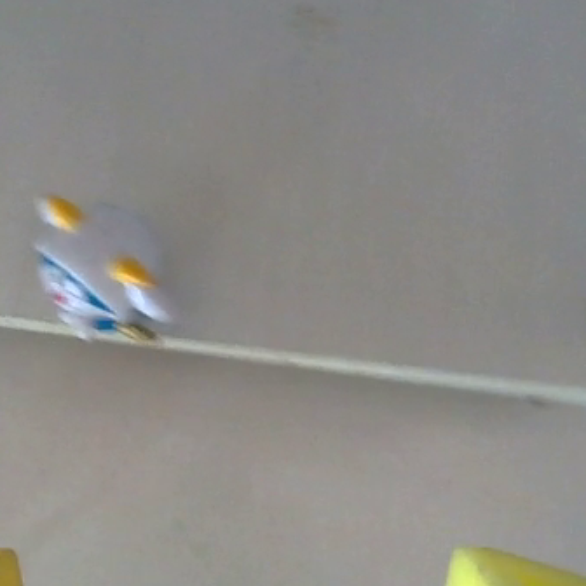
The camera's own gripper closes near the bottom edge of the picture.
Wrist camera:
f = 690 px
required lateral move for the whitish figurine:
left
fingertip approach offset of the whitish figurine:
8.1 cm
